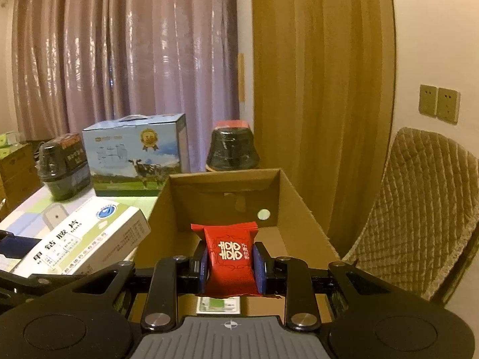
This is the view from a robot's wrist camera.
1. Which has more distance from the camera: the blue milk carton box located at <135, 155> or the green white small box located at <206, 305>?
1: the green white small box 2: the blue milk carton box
2
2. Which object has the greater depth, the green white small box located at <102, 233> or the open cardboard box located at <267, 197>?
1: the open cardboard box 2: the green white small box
1
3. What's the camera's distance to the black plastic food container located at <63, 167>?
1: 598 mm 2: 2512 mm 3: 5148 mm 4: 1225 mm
1
